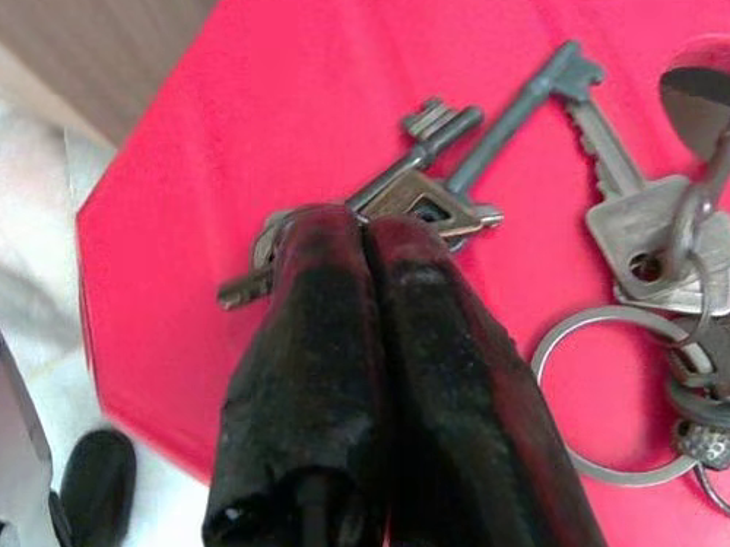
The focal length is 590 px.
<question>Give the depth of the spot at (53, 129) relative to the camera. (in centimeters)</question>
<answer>70.7 centimeters</answer>
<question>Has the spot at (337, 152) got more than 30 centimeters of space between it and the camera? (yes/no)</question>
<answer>no</answer>
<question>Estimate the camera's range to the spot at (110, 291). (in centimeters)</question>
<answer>14.7 centimeters</answer>
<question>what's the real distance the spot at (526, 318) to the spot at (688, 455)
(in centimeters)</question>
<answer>3.8 centimeters</answer>
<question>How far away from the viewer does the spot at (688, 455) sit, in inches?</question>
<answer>4.4 inches</answer>
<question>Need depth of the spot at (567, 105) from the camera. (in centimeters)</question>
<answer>12.9 centimeters</answer>
